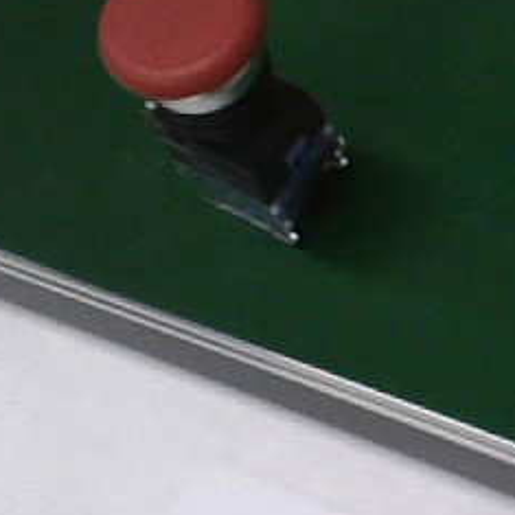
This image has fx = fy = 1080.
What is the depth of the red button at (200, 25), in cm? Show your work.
Actual size ≈ 3.7 cm
Edges: (99, 25), (266, 25)
Apparent size = 266 − 99 = 167 px
Distance = focal length × actual size ÷ apparent size = 1080 × 3.7 ÷ 167 = 23.9 cm
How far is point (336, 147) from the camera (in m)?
0.287
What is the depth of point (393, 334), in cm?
28.0
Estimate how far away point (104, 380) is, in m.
0.368
